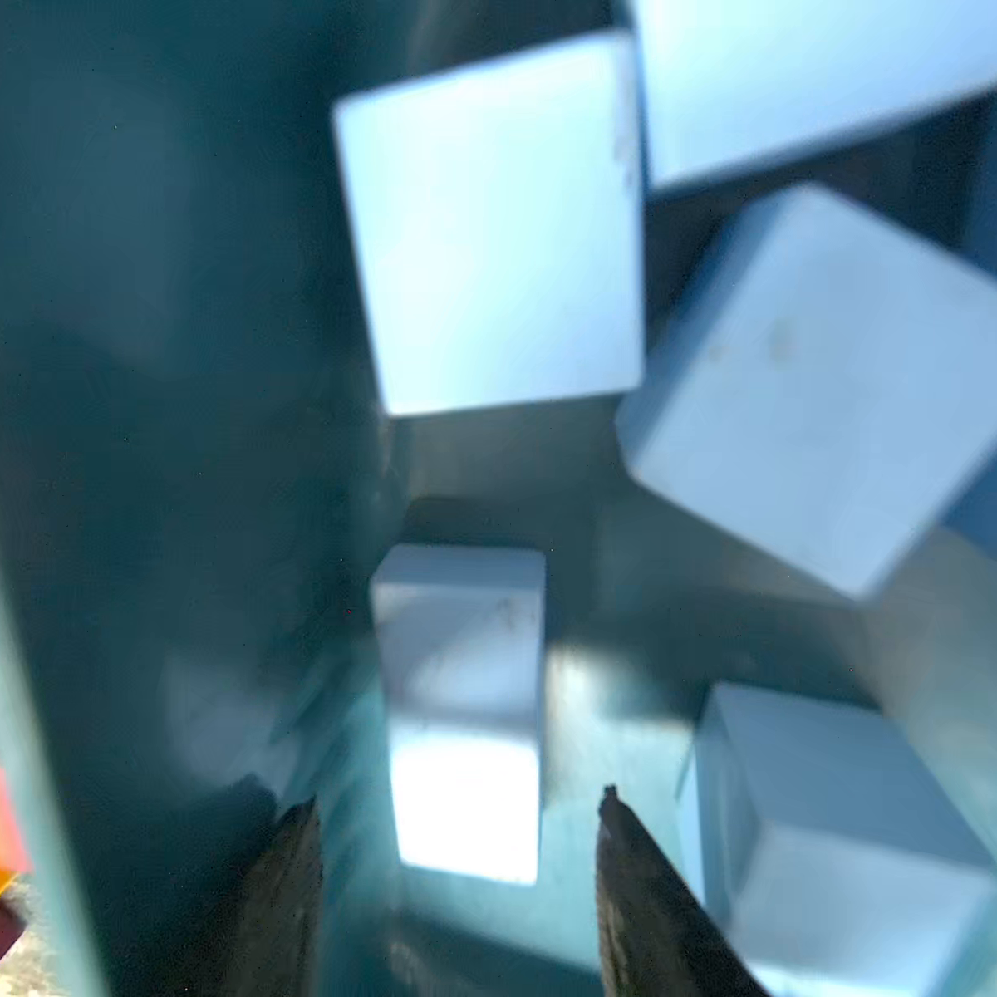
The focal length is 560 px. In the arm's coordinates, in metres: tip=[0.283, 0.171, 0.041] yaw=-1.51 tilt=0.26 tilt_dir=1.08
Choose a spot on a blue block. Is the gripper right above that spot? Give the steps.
Blue block: pixel (465, 707)
Spot straight below the gripper: (462, 793)
Offset right in the image: about 0.000 m
Offset up in the image: about 0.018 m
Image right, in the arm's axes = (cos(yaw), sin(yaw)) = (cos(-1.51), sin(-1.51)) = (0.061, -0.998)
Image up, in the arm's axes = (-sin(yaw), cos(yaw)) = (0.998, 0.061)
Move = offset right * image right + offset up * image up = 0.000 * (0.061, -0.998) + 0.018 * (0.998, 0.061) = (0.018, 0.001) m
Target = tip + move = (0.283, 0.171) + (0.018, 0.001) = (0.301, 0.172) m
Distance to move = sqrt(0.018^2 + 0.001^2) = 0.018 m
Lined up (within 0.02 m)? 0.018 < 0.02, so yes
